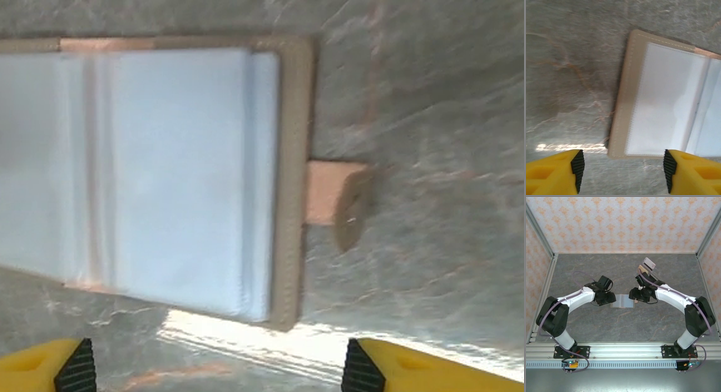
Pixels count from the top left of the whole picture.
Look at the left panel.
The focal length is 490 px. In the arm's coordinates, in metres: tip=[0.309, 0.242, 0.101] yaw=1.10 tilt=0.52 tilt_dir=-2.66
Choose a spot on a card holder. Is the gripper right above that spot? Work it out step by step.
Card holder: at (137, 180)
Going straight down, the gripper lands at: (323, 241)
Gap right in the image ≈ -0.069 m
Gap up in the image ≈ 0.019 m
Image right, in the arm's axes = (cos(yaw), sin(yaw)) = (cos(1.10), sin(1.10)) = (0.454, 0.891)
Image up, in the arm's axes = (-sin(yaw), cos(yaw)) = (-0.891, 0.454)
Move = gap right · image right + gap up · image up = -0.069 · (0.454, 0.891) + 0.019 · (-0.891, 0.454) = (-0.048, -0.053) m
New position = tip + move = (0.309, 0.242) + (-0.048, -0.053) = (0.261, 0.189) m
Length of the move = √((-0.048)² + (-0.053)²) = 0.072 m
Lined up (within 0.02 m)? 0.072 ≥ 0.02, so no
